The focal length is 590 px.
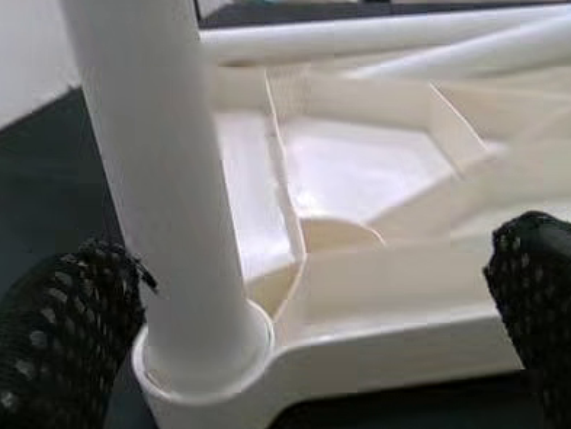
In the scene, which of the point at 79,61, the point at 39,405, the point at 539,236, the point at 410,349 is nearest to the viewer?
the point at 39,405

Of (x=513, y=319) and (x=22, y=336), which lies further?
(x=513, y=319)

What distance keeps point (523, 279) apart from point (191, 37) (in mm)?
90

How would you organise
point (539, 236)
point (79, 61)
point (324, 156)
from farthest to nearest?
1. point (324, 156)
2. point (79, 61)
3. point (539, 236)

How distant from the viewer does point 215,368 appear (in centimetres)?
18.3

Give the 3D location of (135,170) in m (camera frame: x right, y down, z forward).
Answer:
(-0.037, -0.011, 0.145)

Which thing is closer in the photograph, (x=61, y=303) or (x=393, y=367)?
(x=61, y=303)

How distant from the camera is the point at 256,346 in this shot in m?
0.191

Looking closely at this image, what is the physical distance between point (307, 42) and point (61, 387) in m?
0.415

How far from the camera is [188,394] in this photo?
0.184 metres

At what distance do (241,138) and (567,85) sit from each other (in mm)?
220

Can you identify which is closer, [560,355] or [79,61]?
[560,355]

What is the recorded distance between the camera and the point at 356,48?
0.456 metres

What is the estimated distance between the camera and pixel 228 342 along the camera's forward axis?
0.181 meters

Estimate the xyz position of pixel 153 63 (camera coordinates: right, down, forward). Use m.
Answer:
(-0.030, -0.034, 0.132)

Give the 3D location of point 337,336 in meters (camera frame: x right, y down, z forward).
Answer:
(0.017, 0.040, 0.195)

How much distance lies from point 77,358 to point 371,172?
290 millimetres

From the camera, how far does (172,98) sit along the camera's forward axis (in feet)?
0.453

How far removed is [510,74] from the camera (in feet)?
1.413

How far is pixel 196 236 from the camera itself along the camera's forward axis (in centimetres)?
15.8

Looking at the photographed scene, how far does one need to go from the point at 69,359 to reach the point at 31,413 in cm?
1.1

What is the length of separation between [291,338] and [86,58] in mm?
128

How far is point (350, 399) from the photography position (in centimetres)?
21.9
